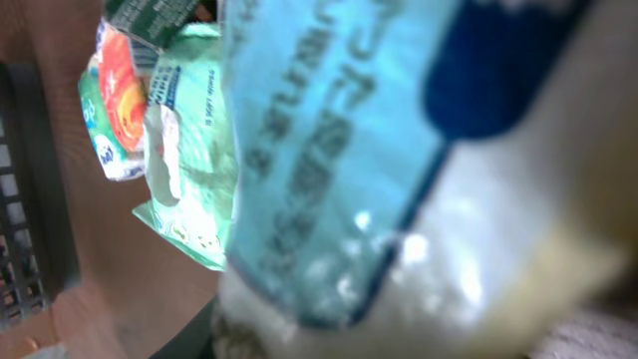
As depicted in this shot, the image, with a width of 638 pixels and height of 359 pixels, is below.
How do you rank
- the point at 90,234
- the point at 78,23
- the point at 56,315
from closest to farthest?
1. the point at 78,23
2. the point at 90,234
3. the point at 56,315

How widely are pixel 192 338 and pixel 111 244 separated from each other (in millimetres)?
346

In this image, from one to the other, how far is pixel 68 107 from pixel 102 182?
0.336ft

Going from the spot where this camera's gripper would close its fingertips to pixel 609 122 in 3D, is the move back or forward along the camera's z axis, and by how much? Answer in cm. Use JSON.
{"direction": "back", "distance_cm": 2.2}

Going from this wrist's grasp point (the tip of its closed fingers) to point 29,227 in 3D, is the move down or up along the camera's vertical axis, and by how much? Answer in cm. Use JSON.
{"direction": "down", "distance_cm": 2.9}

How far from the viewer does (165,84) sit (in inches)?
5.23

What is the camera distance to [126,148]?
0.191 m

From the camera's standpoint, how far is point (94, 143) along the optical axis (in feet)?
0.711

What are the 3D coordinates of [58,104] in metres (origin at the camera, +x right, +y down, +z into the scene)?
(-0.301, -0.086, 0.374)

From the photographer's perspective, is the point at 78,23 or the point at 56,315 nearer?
the point at 78,23

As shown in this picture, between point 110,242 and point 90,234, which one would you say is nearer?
point 110,242

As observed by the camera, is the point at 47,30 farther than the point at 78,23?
Yes

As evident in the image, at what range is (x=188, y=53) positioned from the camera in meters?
0.130

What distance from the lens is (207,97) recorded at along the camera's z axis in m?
0.125

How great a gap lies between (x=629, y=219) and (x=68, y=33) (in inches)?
16.26

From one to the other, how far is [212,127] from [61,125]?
1.198 feet

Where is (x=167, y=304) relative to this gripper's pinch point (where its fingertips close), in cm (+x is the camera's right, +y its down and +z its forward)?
(-12.5, 7.2, 17.6)

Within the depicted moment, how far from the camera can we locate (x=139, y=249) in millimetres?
290

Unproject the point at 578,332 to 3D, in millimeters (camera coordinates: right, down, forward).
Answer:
(70, 41, 86)

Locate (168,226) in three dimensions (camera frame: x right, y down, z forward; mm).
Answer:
(-70, 23, 154)

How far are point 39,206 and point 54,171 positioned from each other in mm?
49

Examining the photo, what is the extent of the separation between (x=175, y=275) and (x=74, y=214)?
279 mm

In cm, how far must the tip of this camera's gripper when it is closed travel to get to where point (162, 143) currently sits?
9.3

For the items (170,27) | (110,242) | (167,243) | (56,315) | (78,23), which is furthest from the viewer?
(56,315)

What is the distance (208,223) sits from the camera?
142 mm

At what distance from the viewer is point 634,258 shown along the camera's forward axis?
0.250 ft

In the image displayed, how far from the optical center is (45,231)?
0.424m
